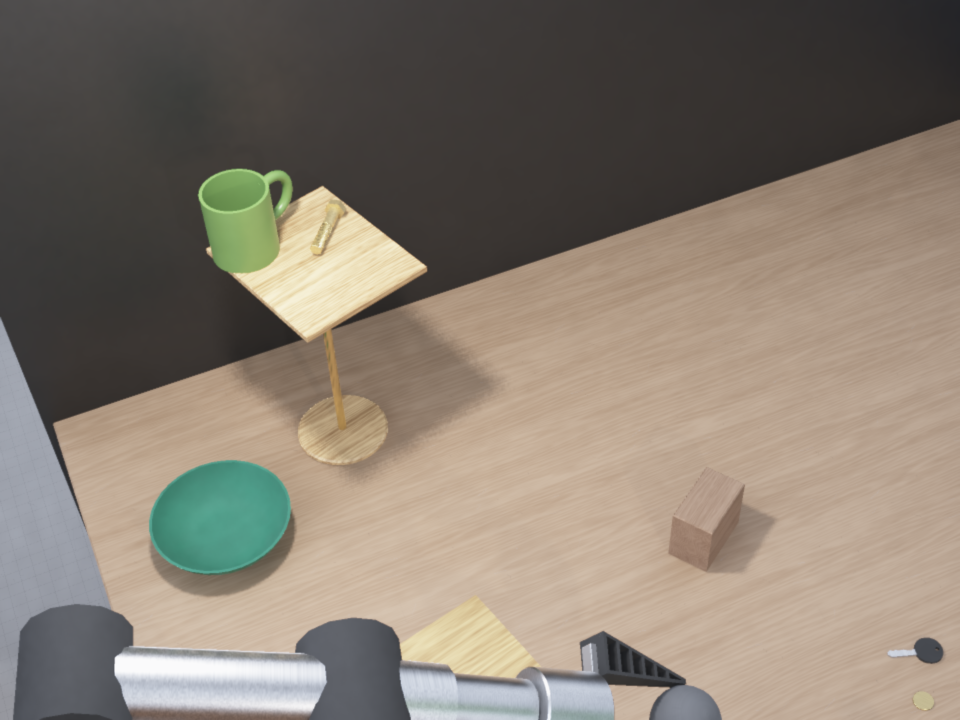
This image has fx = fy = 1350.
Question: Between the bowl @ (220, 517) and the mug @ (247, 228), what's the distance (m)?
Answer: 0.34 m

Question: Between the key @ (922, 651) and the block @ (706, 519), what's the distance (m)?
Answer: 0.24 m

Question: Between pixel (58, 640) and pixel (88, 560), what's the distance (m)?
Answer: 1.74 m

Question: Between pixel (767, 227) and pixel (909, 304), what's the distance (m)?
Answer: 0.21 m

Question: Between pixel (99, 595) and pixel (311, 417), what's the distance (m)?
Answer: 1.16 m

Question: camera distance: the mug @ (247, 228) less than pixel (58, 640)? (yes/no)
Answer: no

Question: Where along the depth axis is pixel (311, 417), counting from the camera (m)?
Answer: 1.55 m

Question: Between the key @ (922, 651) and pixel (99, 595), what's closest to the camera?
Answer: the key @ (922, 651)

